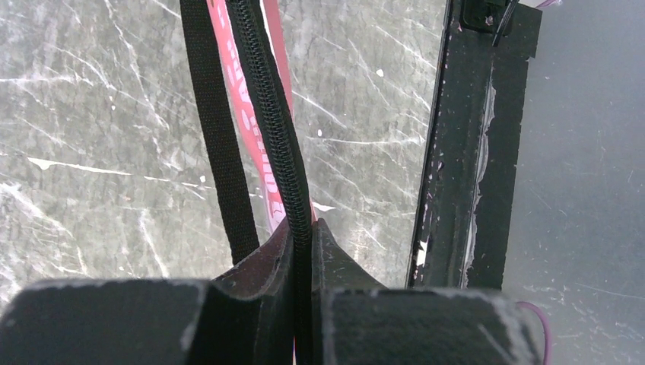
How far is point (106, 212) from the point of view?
349mm

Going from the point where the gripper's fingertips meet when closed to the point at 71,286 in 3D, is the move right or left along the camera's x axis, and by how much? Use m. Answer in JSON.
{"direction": "left", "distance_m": 0.021}

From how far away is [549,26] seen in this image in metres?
0.436

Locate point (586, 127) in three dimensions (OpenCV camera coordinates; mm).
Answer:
(358, -77, 440)

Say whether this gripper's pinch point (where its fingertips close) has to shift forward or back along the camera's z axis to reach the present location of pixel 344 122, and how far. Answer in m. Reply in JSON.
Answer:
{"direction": "forward", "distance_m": 0.243}

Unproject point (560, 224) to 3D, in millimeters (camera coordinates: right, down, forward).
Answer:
(317, 53, 431)

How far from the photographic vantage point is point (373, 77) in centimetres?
40.0

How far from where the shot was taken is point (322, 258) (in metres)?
0.095

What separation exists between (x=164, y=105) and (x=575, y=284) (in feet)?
1.841

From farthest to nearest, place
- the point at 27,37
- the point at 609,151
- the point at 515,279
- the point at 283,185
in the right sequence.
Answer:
1. the point at 609,151
2. the point at 515,279
3. the point at 27,37
4. the point at 283,185

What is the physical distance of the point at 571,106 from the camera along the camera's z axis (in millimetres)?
437

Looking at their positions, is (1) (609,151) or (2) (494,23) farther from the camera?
(1) (609,151)

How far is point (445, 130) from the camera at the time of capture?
411mm

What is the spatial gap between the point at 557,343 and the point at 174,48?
0.597 meters

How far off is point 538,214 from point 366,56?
0.989 ft

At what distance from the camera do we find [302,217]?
0.120 meters

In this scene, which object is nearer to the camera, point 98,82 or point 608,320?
point 98,82

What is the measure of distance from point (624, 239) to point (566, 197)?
0.352 feet

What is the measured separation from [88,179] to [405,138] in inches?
14.20

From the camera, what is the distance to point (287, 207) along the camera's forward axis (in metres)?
0.120

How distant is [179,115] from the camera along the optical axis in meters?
0.363

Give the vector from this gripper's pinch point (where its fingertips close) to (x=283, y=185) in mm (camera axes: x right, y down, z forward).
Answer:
(-8, -17, -30)

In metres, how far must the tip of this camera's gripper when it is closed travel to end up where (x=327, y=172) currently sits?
0.241

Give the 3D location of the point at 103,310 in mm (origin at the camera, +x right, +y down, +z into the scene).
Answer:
(-22, 13, 33)

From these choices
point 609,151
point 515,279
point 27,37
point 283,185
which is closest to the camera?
point 283,185

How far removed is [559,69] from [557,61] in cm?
1.0
